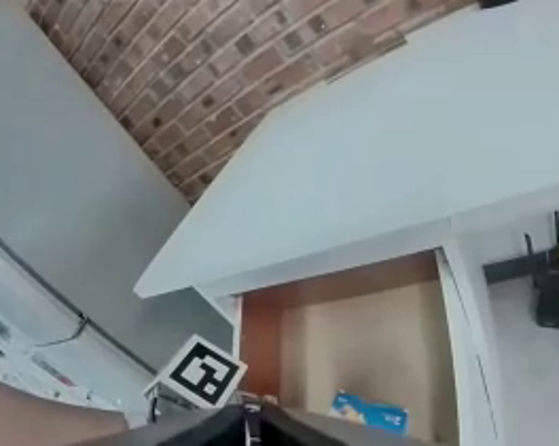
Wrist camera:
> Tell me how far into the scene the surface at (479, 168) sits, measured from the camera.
19.2 centimetres
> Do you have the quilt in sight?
no
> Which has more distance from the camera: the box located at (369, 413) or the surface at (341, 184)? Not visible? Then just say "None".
the box located at (369, 413)
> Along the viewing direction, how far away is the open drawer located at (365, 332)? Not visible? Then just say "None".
42.7 centimetres
